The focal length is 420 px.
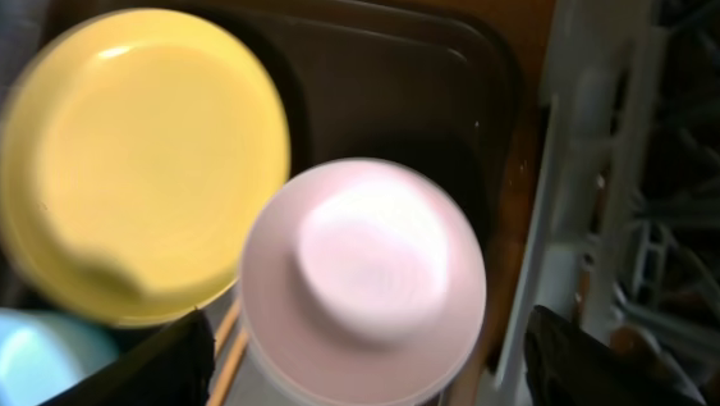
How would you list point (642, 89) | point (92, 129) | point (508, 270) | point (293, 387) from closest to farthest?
1. point (642, 89)
2. point (293, 387)
3. point (508, 270)
4. point (92, 129)

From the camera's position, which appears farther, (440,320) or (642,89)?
(440,320)

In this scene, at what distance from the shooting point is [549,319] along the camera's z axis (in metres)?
0.085

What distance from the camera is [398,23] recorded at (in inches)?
9.63

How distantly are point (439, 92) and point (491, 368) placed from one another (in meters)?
0.159

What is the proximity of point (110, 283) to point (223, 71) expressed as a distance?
0.487ft

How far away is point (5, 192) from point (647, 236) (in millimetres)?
367

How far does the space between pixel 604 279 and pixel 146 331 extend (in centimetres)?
24.9

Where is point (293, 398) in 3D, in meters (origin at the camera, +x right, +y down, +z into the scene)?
(-0.039, 0.114, 0.244)

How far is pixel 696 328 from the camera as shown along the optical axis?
0.209 metres

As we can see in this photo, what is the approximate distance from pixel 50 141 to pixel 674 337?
376 mm

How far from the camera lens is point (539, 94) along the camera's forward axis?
9.19 inches

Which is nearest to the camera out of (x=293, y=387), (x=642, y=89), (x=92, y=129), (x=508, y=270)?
(x=642, y=89)

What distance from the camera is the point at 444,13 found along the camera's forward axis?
0.242 metres

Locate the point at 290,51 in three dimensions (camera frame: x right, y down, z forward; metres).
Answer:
(-0.042, -0.092, 0.252)

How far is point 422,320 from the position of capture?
8.99 inches

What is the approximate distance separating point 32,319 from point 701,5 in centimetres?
40.3

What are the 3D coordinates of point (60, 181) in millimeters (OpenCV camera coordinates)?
(-191, -14, 262)

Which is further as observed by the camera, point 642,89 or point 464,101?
point 464,101

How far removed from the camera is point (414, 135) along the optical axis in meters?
0.241

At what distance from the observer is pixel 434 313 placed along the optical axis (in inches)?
8.80

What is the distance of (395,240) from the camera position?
233 millimetres

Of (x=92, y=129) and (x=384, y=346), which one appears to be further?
(x=92, y=129)
